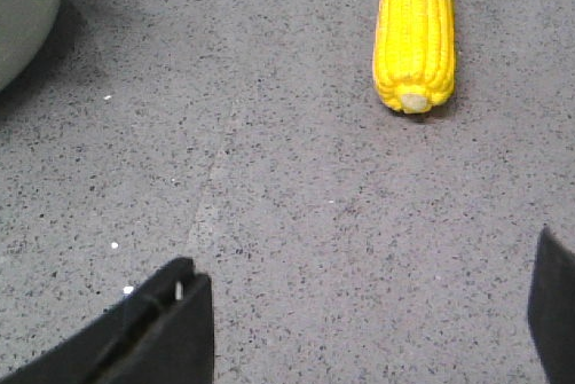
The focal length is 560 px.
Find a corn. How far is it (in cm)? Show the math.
Position in the image: (415, 32)
Opposite edges: (378, 18), (453, 18)
Size in the image = 453 − 378 = 75 px
True size ≈ 4.8 cm
Distance from the camera = focal length × true size / size in the image = 560 × 4.8 / 75 = 35.8 cm
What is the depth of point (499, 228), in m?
0.32
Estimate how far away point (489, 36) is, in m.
0.41
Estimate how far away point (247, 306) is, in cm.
28.2
